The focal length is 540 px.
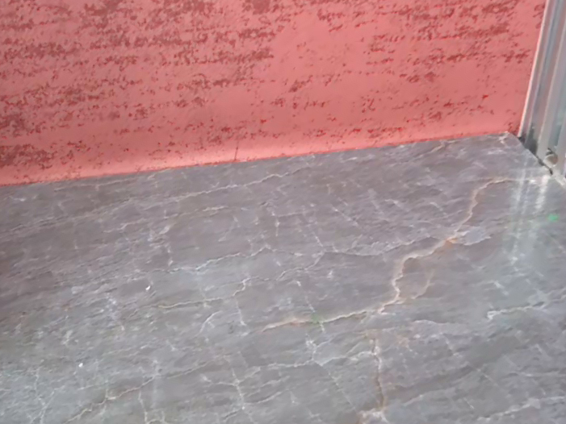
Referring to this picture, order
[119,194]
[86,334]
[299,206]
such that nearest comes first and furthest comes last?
[86,334] → [299,206] → [119,194]

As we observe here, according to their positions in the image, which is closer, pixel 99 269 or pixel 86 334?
pixel 86 334

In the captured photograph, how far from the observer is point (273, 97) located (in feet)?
1.530

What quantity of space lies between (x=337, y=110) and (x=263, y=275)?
197 mm

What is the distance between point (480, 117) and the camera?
502 mm

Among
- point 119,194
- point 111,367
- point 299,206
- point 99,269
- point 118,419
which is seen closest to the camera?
point 118,419

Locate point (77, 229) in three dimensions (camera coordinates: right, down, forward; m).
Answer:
(-0.147, 0.012, 0.388)

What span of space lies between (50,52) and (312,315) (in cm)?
28.7

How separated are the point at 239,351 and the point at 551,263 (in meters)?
0.194

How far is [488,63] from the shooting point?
478mm

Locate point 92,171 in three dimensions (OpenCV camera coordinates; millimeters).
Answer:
(-168, -33, 481)

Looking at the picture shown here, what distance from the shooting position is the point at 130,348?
0.961ft

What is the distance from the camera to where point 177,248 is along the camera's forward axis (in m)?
0.363

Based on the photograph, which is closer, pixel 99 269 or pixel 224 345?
pixel 224 345

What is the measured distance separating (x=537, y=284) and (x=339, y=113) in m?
0.228

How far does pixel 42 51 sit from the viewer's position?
0.426 metres

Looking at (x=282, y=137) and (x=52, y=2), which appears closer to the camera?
(x=52, y=2)

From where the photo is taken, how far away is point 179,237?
0.374 metres

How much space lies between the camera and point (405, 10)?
44.4 centimetres

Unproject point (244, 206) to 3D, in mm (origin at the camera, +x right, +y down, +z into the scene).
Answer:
(-29, -3, 399)

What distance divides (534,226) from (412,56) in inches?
6.96

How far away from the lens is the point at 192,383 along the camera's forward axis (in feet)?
0.890

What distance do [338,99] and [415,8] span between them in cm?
9.0
